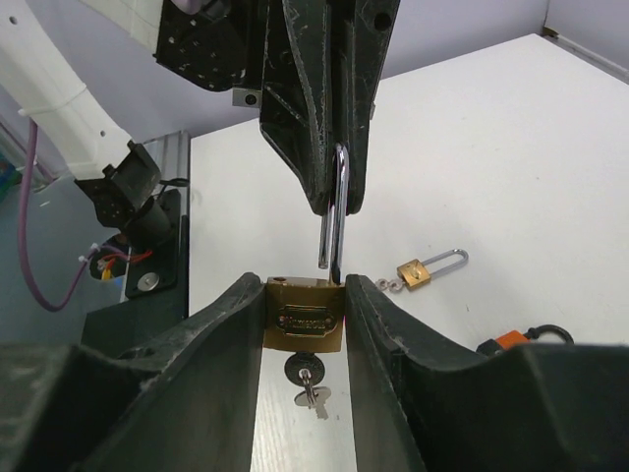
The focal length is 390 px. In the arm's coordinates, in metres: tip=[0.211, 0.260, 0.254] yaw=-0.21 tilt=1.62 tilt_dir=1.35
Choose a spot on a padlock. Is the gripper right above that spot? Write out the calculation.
Padlock: pixel (305, 320)
Going straight down, the gripper lands at: (305, 281)
Gap right in the image ≈ -0.001 m
Gap up in the image ≈ -0.016 m
Image right, in the arm's axes = (cos(yaw), sin(yaw)) = (cos(-0.21), sin(-0.21)) = (0.978, -0.208)
Image up, in the arm's axes = (-sin(yaw), cos(yaw)) = (0.208, 0.978)
Move = gap right × image right + gap up × image up = -0.001 × (0.978, -0.208) + (-0.016) × (0.208, 0.978) = (-0.004, -0.015) m
New position = tip + move = (0.211, 0.260) + (-0.004, -0.015) = (0.207, 0.245) m
Distance to move = √((-0.004)² + (-0.015)²) = 0.016 m
Lined up (within 0.02 m)? 0.016 < 0.02, so yes
